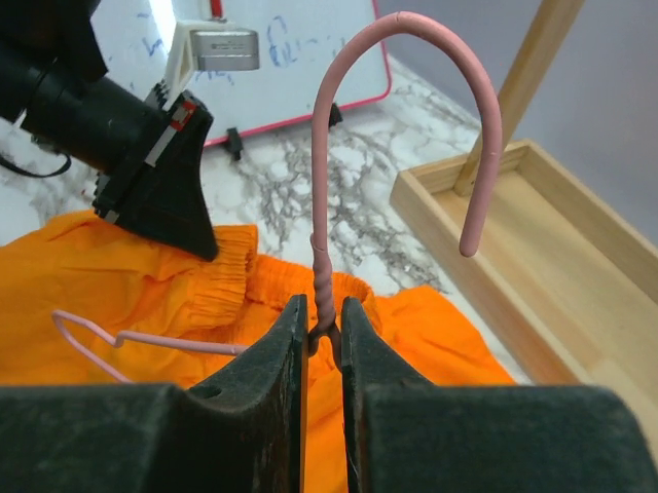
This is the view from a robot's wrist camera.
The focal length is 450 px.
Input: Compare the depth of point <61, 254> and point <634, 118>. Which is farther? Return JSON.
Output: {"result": "point <634, 118>"}
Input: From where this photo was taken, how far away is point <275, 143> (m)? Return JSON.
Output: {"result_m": 0.631}
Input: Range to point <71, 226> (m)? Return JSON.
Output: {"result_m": 0.344}
